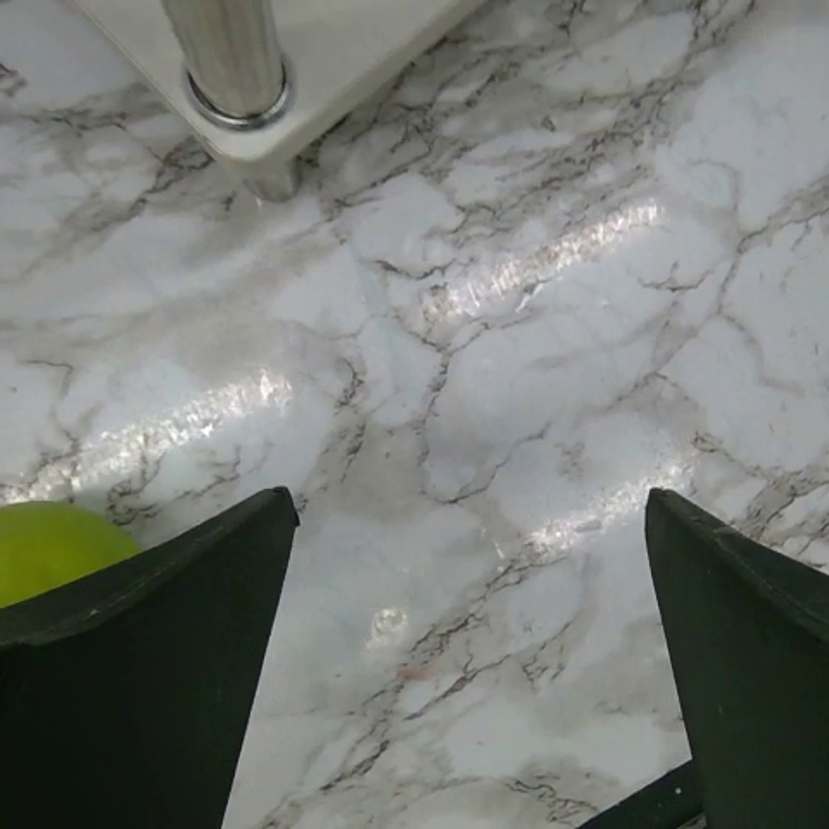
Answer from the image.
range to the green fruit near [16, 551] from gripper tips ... 0.139m
